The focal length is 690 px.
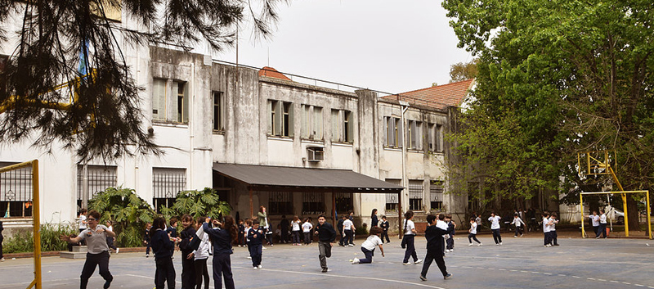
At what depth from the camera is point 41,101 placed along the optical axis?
9.85 m

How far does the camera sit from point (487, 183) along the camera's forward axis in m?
43.7

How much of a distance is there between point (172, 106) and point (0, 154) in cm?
830

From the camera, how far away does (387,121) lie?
140 feet

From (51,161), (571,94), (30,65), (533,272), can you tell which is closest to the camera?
(30,65)

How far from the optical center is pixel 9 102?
9641 mm

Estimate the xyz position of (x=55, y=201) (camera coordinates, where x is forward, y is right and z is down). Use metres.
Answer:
(26.77, -10.49, 2.21)

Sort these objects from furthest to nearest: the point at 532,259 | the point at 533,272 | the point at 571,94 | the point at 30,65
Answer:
the point at 571,94, the point at 532,259, the point at 533,272, the point at 30,65

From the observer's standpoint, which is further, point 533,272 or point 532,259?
point 532,259

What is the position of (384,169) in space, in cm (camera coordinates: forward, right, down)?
(4188, 348, 148)

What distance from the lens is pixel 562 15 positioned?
34219 mm

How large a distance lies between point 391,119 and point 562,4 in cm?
1255

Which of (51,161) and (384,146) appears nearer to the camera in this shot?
(51,161)

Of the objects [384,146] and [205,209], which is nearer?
[205,209]

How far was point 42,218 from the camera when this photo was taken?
26.2m

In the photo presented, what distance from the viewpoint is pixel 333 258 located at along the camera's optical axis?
74.2 feet

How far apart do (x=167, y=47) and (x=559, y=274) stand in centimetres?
1033

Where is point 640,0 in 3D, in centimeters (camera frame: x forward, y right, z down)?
(3238, 1463, -672)

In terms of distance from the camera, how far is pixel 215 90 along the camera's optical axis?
3291cm

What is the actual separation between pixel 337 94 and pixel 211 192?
37.5 ft

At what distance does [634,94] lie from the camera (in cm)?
3597

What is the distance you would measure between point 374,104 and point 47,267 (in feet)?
81.0

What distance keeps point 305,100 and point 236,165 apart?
6.05 m
